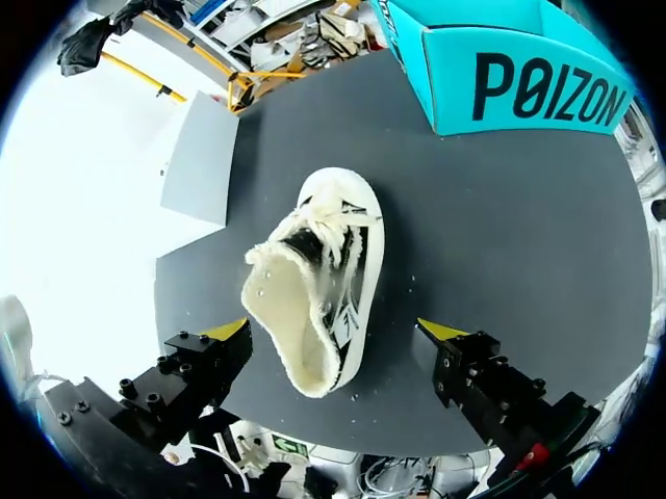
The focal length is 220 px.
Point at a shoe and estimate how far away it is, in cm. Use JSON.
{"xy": [317, 274], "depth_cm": 15.5}
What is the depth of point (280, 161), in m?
0.339
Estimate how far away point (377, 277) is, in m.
0.230
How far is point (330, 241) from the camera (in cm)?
18.2
